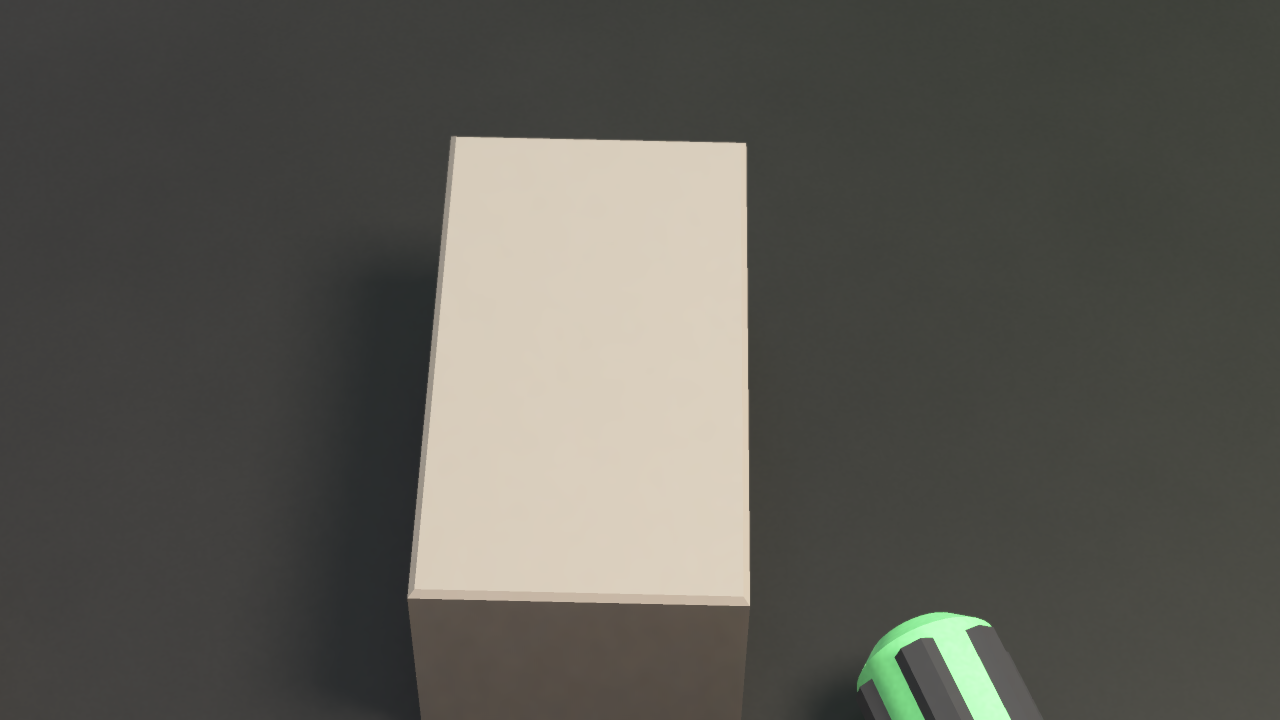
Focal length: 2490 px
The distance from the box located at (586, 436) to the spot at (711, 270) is 31 mm.
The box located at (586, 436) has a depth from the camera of 305 mm.
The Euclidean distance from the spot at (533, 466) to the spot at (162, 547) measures 59 mm.
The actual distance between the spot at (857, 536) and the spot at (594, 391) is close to 46 mm.
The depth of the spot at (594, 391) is 310 mm.
